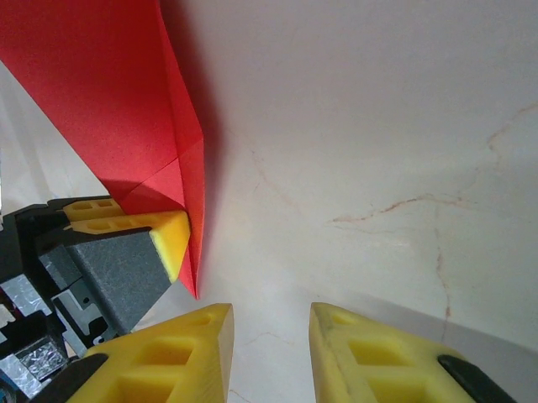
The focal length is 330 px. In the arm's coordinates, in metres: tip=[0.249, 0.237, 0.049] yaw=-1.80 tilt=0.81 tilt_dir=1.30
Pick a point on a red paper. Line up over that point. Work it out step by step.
Red paper: at (94, 62)
Going straight down, the gripper lands at: (350, 264)
Gap right in the image: about -0.107 m
Gap up in the image: about 0.065 m
Image right, in the arm's axes = (cos(yaw), sin(yaw)) = (cos(-1.80), sin(-1.80)) = (-0.227, -0.974)
Image up, in the arm's axes = (-sin(yaw), cos(yaw)) = (0.974, -0.227)
Move = gap right * image right + gap up * image up = -0.107 * (-0.227, -0.974) + 0.065 * (0.974, -0.227) = (0.088, 0.089) m
Target = tip + move = (0.249, 0.237) + (0.088, 0.089) = (0.337, 0.326) m
Length of the move = sqrt(0.088^2 + 0.089^2) = 0.125 m
Already lined up (within 0.02 m)? 0.125 >= 0.02, so no
